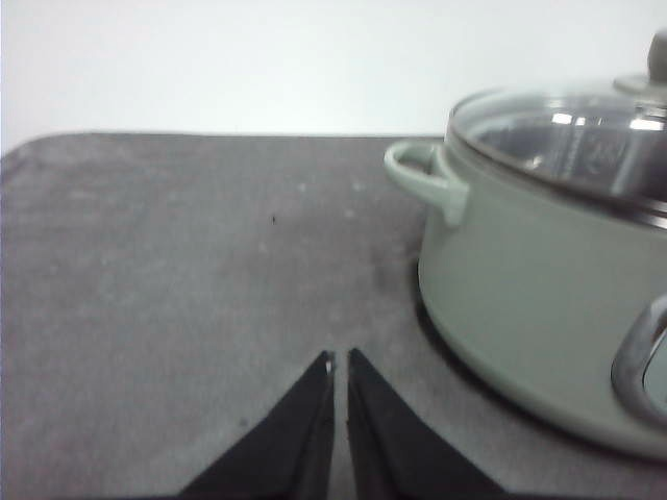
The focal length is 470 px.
Depth to the point at (643, 207), please.
a. 4.0 in
b. 7.1 in
b.
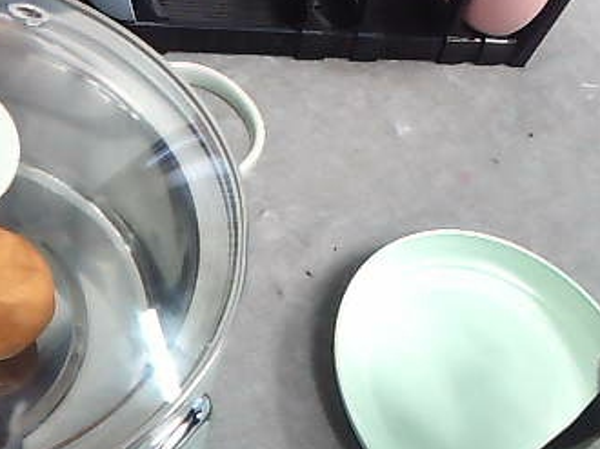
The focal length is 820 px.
Depth to the point at (268, 193), please.
a. 21.1 in
b. 41.1 in
a.
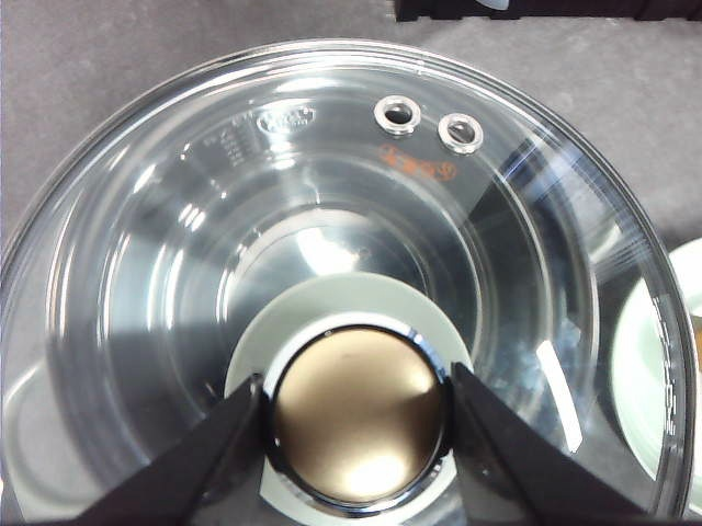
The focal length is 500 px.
Depth to the point at (98, 422), please.
a. 7.8 in
b. 13.7 in
a.
